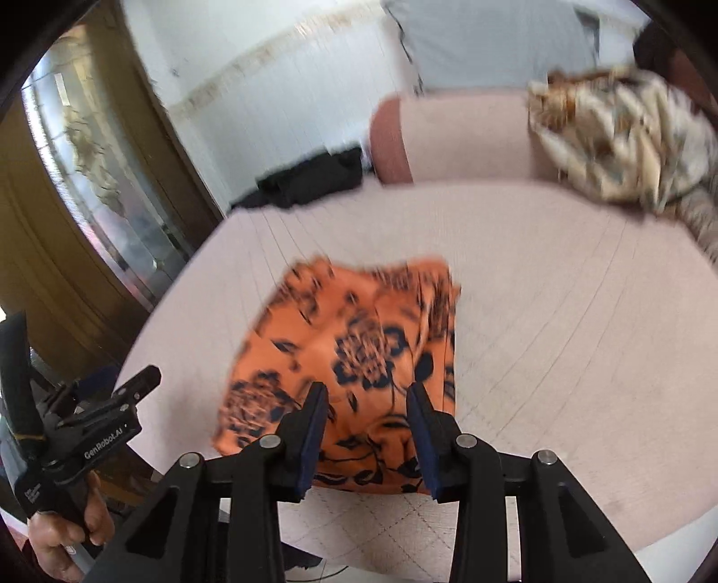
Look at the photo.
Seen from the camera, the spot at 319,512 lies at a depth of 8 inches.
A straight line from the spot at 437,422 to the spot at 595,302 would be 13 inches long.
The 3D distance between the spot at 585,204 and the spot at 157,445 comes to 35 inches.
The actual distance between the spot at 360,445 and the spot at 319,512 is close to 4 inches.
The depth of the spot at 157,445 is 12 inches.
